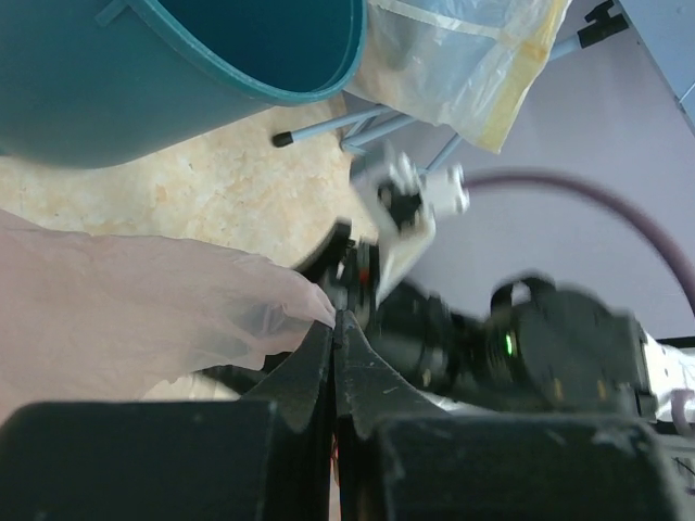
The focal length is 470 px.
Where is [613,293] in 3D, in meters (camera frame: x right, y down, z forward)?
(0.422, 0.053, 0.753)

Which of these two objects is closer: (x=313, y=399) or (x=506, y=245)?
(x=313, y=399)

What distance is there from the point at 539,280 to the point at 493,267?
638 mm

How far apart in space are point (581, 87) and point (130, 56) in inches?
26.04

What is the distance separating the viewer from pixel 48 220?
0.405 m

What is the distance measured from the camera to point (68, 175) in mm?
425

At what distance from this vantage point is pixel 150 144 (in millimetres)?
346

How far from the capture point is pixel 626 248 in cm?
72.4

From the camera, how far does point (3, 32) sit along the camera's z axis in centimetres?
24.9

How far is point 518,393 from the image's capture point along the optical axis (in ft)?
0.733

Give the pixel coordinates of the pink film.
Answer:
[75,315]

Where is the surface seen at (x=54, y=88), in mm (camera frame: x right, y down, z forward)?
(-174, -102, 271)

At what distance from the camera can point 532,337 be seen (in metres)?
0.215

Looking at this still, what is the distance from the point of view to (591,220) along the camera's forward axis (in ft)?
2.420

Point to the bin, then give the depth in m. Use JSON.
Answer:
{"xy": [128, 76], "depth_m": 0.247}

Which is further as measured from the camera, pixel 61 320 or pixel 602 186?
pixel 602 186

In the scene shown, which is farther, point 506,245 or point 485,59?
point 506,245

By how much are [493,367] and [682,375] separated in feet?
0.781

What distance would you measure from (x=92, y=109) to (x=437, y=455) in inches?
12.52
